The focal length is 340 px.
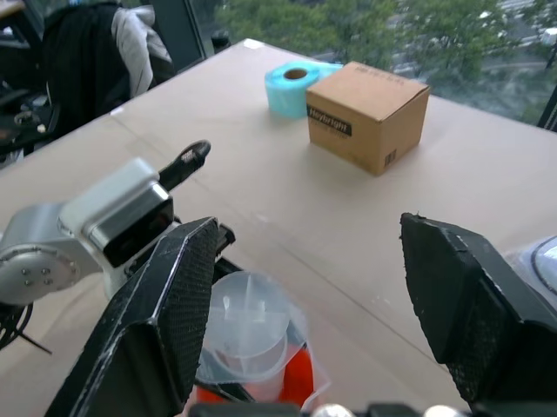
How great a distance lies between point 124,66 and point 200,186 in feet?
2.548

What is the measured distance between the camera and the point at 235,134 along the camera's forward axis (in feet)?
1.904

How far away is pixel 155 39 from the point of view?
43.80 inches

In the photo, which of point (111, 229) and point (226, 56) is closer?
point (111, 229)

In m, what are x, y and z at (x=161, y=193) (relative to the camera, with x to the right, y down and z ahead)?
(-0.058, -0.008, 0.174)

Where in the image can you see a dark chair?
(79, 61)

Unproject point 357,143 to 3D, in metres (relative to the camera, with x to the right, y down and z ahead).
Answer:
(0.107, -0.084, 0.445)

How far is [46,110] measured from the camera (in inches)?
39.77

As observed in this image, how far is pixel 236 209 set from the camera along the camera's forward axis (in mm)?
466

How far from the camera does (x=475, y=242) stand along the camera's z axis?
0.243 ft

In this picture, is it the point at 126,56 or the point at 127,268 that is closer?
the point at 127,268

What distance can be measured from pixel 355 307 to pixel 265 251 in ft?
0.407

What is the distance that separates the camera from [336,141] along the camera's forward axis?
47.5 cm

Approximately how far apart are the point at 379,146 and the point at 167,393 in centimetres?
39.6

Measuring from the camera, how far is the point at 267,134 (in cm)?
56.5

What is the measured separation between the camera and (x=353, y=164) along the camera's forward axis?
477mm

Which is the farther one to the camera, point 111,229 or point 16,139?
point 16,139

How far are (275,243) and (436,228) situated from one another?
341 millimetres
